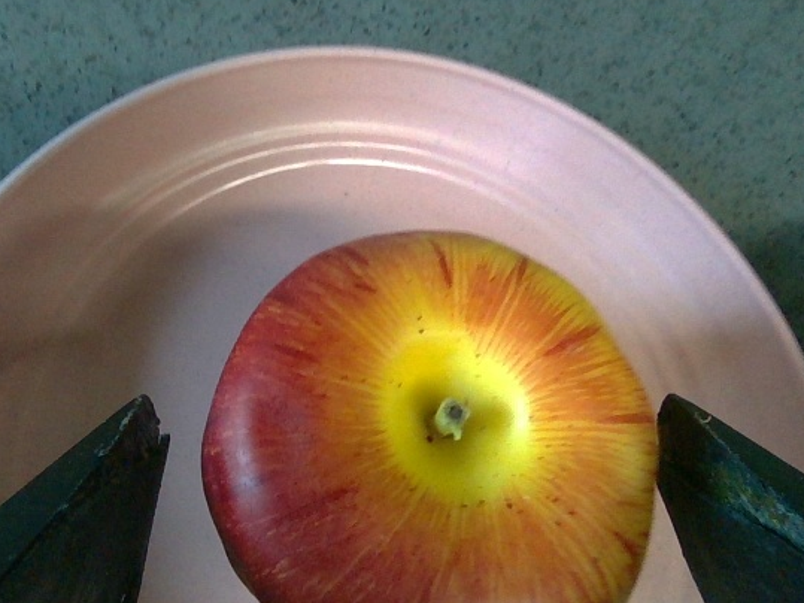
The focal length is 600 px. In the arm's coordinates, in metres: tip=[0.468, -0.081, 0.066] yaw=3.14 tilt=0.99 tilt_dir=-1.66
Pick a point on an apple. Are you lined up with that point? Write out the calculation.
Apple: at (428, 433)
Going straight down, the gripper lands at: (396, 404)
Error right in the image ≈ -0.001 m
Error up in the image ≈ -0.010 m
Image right, in the arm's axes = (cos(yaw), sin(yaw)) = (cos(3.14), sin(3.14)) = (-1.000, 0.002)
Image up, in the arm's axes = (-sin(yaw), cos(yaw)) = (-0.002, -1.000)
Move = error right · image right + error up · image up = -0.001 · (-1.000, 0.002) + (-0.010) · (-0.002, -1.000) = (0.001, 0.010) m
Goal = tip + move = (0.468, -0.081) + (0.001, 0.010) = (0.469, -0.071) m
Distance to move = √(0.001² + 0.010²) = 0.010 m
Lined up (within 0.02 m)? 0.010 < 0.02, so yes
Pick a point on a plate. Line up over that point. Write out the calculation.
Plate: at (91, 241)
Going straight down, the gripper lands at: (396, 404)
Error right in the image ≈ -0.064 m
Error up in the image ≈ 0.041 m
Image right, in the arm's axes = (cos(yaw), sin(yaw)) = (cos(3.14), sin(3.14)) = (-1.000, 0.002)
Image up, in the arm's axes = (-sin(yaw), cos(yaw)) = (-0.002, -1.000)
Move = error right · image right + error up · image up = -0.064 · (-1.000, 0.002) + 0.041 · (-0.002, -1.000) = (0.064, -0.041) m
Goal = tip + move = (0.468, -0.081) + (0.064, -0.041) = (0.532, -0.122) m
Distance to move = √(0.064² + (-0.041)²) = 0.076 m
Lined up to begin with (within 0.02 m)? 0.076 ≥ 0.02, so no
